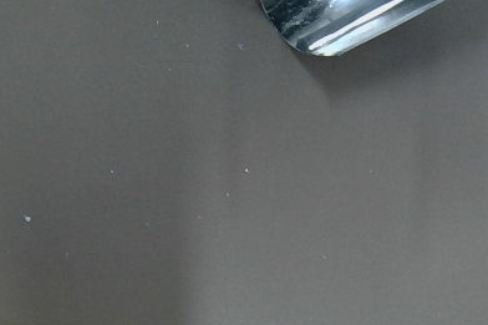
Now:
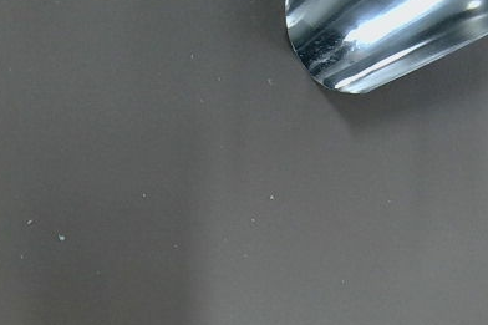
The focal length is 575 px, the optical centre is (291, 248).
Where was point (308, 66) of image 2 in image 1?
[280, 29]
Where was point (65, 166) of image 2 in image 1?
[28, 142]
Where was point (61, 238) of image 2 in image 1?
[27, 219]
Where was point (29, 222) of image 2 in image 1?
out of view
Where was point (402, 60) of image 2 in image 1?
[380, 18]
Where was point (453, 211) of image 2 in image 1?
[439, 179]
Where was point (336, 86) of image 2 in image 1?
[309, 49]
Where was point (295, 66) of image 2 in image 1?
[267, 29]
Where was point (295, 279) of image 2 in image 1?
[274, 255]
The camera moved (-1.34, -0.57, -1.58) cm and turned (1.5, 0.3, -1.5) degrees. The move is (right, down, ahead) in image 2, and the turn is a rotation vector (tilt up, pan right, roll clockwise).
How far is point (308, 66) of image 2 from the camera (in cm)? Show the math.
Same point in image 1: (280, 29)
Lens distortion: small
Without the rotation = (280, 29) rotated by (-1.5, -0.3, 1.5) degrees = (283, 46)
Shift in x = 283 - 308 = -25 px
Pixels from centre = 283 - 291 = -8 px
Depth = (focal length * move right - pixels from centre * move ahead) / shift = (575 * (-1.34) - (-8) * (-1.58)) / (-25) = (-770.5 - 12.64) / (-25) = -783.14 / (-25) = 31.3 cm
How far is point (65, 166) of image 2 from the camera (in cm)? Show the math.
Same point in image 1: (28, 142)
Lens distortion: small
Without the rotation = (28, 142) rotated by (-1.5, -0.3, 1.5) degrees = (28, 150)
Shift in x = 28 - 65 = -37 px
Pixels from centre = 28 - 291 = -263 px
Depth = (focal length * move right - pixels from centre * move ahead) / shift = (575 * (-1.34) - (-263) * (-1.58)) / (-37) = (-770.5 - 415.54) / (-37) = -1186.04 / (-37) = 32.1 cm
